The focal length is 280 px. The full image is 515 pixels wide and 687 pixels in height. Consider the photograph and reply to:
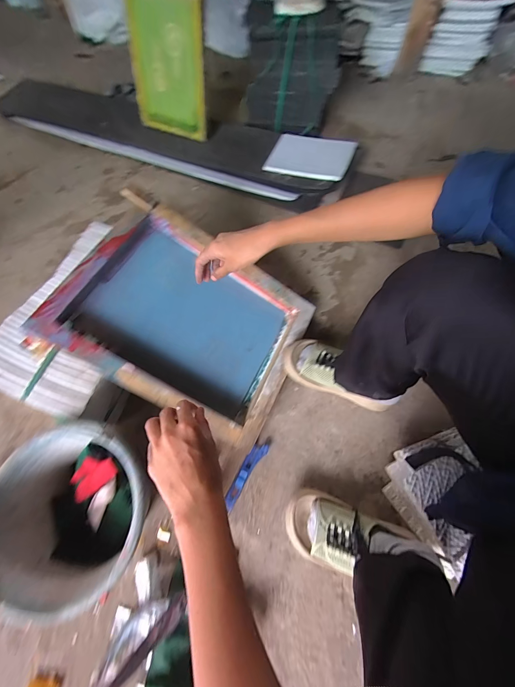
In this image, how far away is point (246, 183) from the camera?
0.88m

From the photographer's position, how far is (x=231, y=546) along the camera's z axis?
24.8 cm

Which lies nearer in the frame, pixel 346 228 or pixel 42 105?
pixel 346 228

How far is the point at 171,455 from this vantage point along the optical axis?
11.37 inches

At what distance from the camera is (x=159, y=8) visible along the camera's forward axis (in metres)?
0.75

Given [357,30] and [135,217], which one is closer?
[135,217]

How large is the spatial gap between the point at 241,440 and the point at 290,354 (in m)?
0.21

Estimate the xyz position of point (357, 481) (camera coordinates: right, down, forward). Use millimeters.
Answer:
(189, 262, 563)

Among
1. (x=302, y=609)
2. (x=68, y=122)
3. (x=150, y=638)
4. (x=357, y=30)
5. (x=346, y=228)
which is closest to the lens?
(x=346, y=228)

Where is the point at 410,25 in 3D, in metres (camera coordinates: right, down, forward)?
(0.647, -1.351, 1.150)

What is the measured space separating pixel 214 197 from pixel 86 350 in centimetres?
66.3

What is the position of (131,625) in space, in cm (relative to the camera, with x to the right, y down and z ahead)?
(-20.0, 44.4, 46.9)

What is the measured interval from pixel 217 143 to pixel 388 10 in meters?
1.04

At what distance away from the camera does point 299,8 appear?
78.1 centimetres

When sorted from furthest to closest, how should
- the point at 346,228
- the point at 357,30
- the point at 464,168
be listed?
the point at 357,30, the point at 346,228, the point at 464,168

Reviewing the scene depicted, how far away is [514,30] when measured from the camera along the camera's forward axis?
1.19 m

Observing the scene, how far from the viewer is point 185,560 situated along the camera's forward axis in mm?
240

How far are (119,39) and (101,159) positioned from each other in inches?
39.59

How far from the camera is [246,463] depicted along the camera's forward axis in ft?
1.91

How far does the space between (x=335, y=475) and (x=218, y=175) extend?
90.9 centimetres

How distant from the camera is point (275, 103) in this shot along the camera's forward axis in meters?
0.99

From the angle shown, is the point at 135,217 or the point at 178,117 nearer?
the point at 135,217

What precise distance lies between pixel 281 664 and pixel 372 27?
219.6 cm
